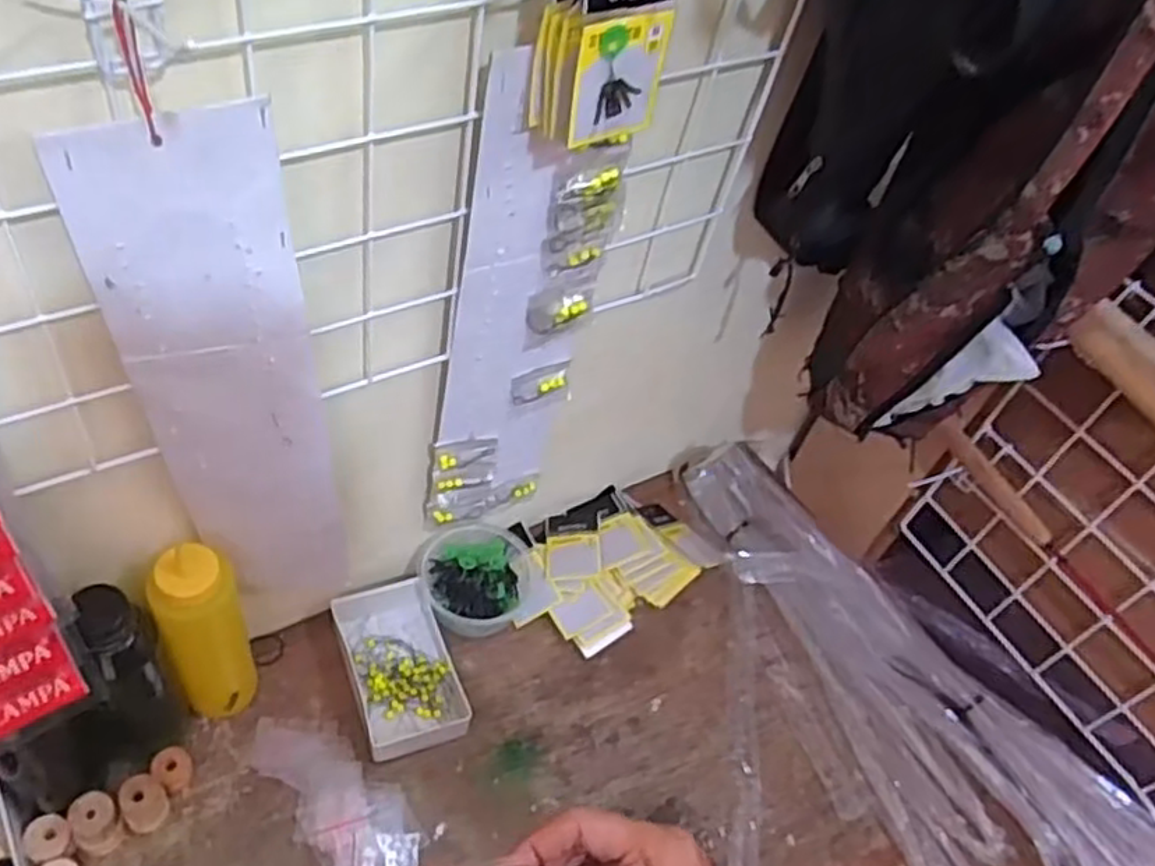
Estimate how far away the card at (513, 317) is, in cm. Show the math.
Endpoints: (528, 46), (457, 523)
Actual size ≈ 33.1 cm
Size in the image = sqrt((528 - 457)^2 + (523 - 46)^2) = 482 px
Focal length ≈ 880 px
Distance from the camera = focal length * actual size / size in the image = 880 * 33.1 / 482 = 60.4 cm
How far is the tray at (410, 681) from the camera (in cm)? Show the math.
Endpoints: (380, 586), (426, 749)
Actual size ≈ 14.6 cm
Size in the image = sqrt((426 - 380)^2 + (749 - 586)^2) = 169 px
Distance from the camera = focal length * actual size / size in the image = 880 * 14.6 / 169 = 76.0 cm
